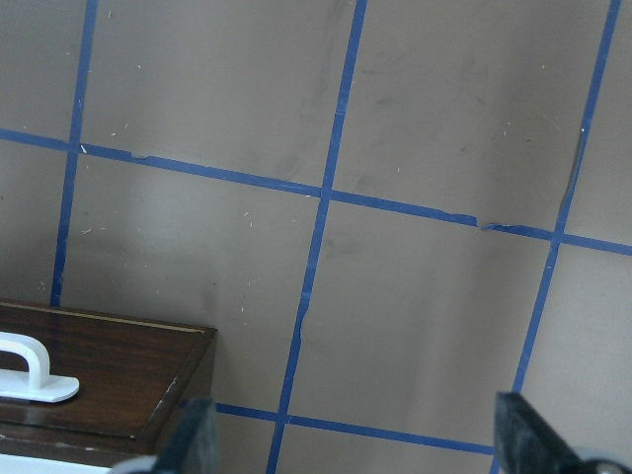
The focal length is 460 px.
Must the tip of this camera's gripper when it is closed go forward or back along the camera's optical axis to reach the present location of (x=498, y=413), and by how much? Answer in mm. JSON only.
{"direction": "back", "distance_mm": 18}

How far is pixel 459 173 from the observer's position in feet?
1.44

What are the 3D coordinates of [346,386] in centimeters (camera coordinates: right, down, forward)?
(2.9, 15.1, 46.7)

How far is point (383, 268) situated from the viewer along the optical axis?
0.45 m

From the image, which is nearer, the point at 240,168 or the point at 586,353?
the point at 240,168

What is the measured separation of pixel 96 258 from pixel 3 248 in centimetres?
8.8

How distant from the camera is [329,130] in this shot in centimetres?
43.0

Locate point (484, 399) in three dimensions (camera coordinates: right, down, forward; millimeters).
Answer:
(173, 166, 473)

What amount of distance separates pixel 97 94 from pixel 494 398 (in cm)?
49.0

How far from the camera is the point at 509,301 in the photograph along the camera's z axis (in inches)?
18.07

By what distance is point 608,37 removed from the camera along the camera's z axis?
42.4 centimetres

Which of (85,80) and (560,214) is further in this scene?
(560,214)

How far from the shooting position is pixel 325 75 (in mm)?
423

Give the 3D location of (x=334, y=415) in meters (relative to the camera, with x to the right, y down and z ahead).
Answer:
(0.018, 0.182, 0.472)

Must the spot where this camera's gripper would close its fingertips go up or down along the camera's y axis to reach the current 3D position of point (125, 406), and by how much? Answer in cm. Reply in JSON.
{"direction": "down", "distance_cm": 5.3}

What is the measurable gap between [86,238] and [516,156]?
16.52 inches

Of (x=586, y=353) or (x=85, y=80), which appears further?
(x=586, y=353)

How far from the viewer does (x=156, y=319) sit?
0.45 metres

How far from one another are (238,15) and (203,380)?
0.35m

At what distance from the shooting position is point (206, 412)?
0.442ft

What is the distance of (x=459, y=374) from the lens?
0.47 meters

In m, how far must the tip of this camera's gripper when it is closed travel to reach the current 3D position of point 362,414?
0.34

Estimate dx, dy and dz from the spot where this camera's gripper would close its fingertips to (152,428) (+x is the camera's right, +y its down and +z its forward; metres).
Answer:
(-0.113, 0.059, 0.121)

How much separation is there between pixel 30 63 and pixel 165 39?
0.12 metres

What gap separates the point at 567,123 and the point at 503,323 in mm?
203
